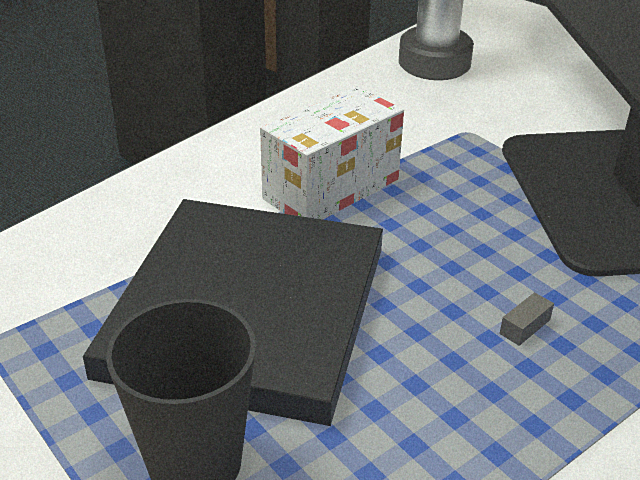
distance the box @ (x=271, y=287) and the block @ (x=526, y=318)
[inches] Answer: 7.6 inches
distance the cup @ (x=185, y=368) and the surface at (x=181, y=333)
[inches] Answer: 1.1 inches
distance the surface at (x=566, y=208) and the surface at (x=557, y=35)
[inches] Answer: 16.3 inches
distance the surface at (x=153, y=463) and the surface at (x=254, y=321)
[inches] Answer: 5.8 inches
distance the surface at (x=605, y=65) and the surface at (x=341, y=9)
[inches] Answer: 50.5 inches
